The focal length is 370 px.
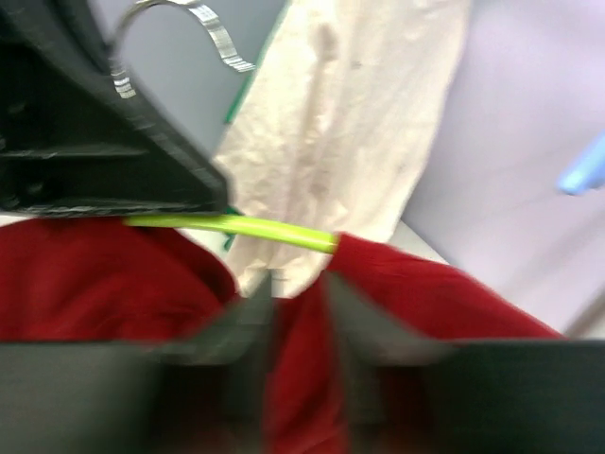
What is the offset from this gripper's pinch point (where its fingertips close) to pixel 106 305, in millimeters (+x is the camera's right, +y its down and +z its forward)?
(-92, 16, 24)

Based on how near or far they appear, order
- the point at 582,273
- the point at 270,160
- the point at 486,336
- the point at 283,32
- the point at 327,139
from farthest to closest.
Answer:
1. the point at 582,273
2. the point at 327,139
3. the point at 270,160
4. the point at 283,32
5. the point at 486,336

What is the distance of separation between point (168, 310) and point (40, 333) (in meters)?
0.058

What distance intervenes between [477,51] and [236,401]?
685 millimetres

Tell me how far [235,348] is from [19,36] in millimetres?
128

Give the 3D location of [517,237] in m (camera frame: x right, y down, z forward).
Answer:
(0.348, 0.011, 0.605)

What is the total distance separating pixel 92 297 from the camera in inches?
6.73

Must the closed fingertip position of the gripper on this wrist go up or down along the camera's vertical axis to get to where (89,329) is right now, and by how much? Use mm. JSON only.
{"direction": "down", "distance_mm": 27}

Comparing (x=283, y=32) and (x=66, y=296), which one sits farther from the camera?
(x=283, y=32)

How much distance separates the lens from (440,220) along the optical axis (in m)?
0.723

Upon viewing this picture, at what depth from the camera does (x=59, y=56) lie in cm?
12.6

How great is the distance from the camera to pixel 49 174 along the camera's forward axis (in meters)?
0.148

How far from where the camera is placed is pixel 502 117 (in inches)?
23.08

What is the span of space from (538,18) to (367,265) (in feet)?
1.891

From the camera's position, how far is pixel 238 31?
593 millimetres

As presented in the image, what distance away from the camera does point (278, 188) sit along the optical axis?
0.393 meters

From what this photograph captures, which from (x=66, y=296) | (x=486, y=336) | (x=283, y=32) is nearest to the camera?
(x=486, y=336)

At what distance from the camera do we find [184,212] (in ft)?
0.493

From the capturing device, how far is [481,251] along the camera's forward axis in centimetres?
66.2

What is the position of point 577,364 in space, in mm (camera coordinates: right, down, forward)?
(24, 12, 33)

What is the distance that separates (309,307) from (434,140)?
0.621m

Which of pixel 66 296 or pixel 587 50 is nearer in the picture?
pixel 66 296

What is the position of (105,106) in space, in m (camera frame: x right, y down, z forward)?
(-0.074, -0.046, 0.135)

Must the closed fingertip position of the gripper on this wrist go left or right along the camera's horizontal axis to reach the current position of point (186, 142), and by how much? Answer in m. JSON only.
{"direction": "left", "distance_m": 0.047}

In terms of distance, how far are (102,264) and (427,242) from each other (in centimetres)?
68.3

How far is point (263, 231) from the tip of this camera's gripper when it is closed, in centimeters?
2.5
